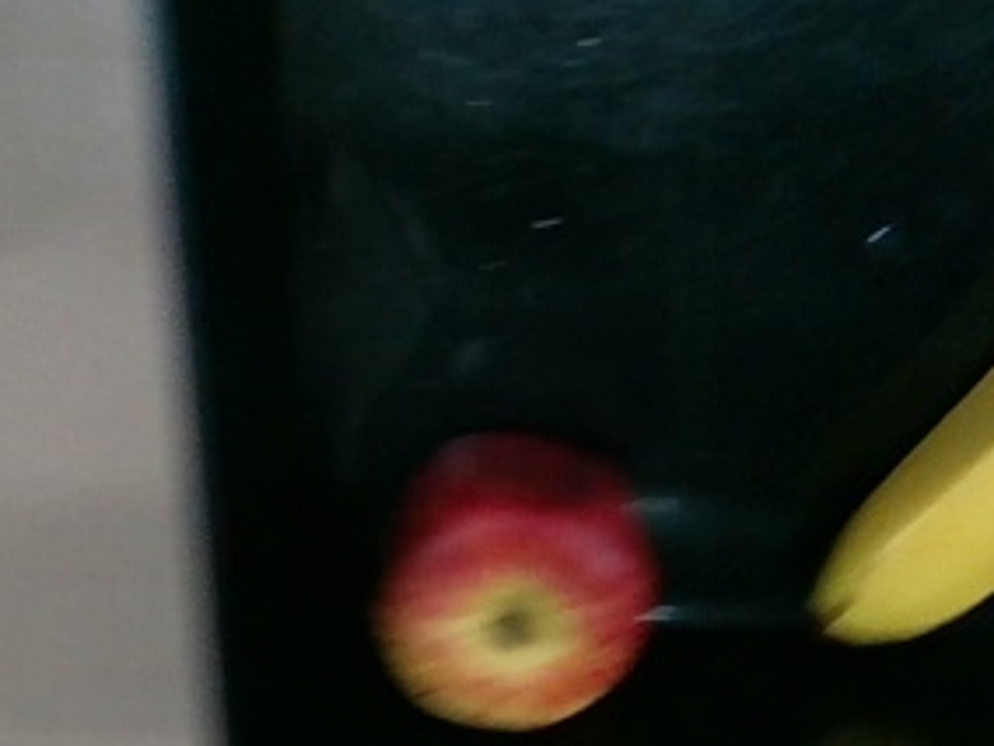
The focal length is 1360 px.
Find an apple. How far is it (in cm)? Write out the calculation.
Position in the image: (519, 576)
Opposite edges: (484, 726), (555, 441)
Apparent size = sqrt((555 - 484)^2 + (726 - 441)^2) = 294 px
True size ≈ 7.5 cm
Depth = focal length * true size / apparent size = 1360 * 7.5 / 294 = 34.7 cm
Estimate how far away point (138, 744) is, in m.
0.434
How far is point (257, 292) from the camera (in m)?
0.319
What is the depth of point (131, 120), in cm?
35.2
